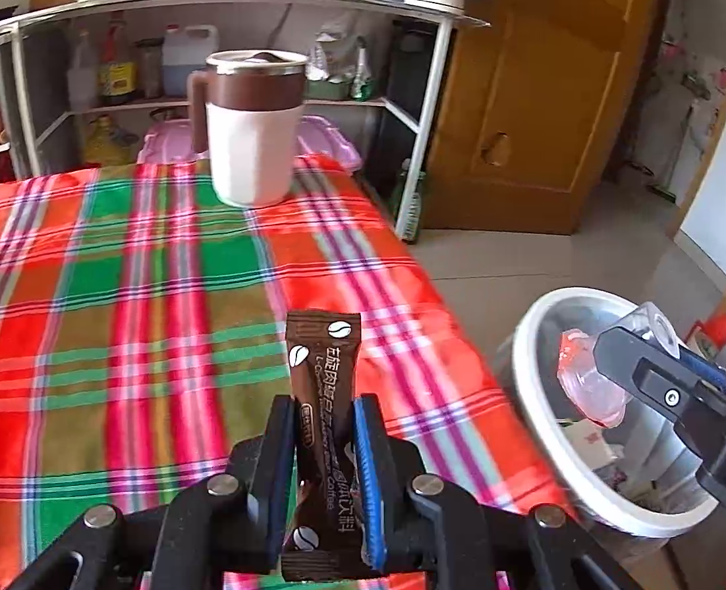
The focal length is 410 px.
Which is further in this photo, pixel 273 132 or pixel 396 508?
pixel 273 132

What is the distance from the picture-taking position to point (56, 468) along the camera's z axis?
150mm

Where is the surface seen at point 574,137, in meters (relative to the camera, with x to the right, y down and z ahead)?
(0.788, -0.573, 1.264)

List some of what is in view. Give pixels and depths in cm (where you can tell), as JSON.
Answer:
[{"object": "clear cup", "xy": [592, 383]}, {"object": "plaid tablecloth", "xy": [98, 324], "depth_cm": 22.4}, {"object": "brown coffee sachet", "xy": [323, 370], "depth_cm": 12.4}, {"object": "bin", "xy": [539, 416], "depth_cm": 23.5}]

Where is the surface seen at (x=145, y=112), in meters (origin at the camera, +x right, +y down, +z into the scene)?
(-0.641, -0.558, 1.006)

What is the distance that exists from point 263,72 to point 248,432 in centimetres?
26.3

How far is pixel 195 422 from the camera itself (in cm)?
19.3

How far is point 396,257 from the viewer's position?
1.105 ft

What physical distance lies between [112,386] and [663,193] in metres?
3.815

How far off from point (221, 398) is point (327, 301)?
0.338 feet

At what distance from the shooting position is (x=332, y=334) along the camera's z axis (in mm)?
132

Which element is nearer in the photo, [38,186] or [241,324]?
[241,324]

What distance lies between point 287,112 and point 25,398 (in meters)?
0.287

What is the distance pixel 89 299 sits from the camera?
23.8 centimetres

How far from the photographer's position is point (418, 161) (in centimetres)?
104.4

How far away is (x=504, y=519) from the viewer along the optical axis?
0.074 m

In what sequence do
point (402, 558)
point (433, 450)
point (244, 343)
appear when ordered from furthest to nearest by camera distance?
point (244, 343) > point (433, 450) > point (402, 558)

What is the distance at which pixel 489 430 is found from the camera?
22.3 centimetres
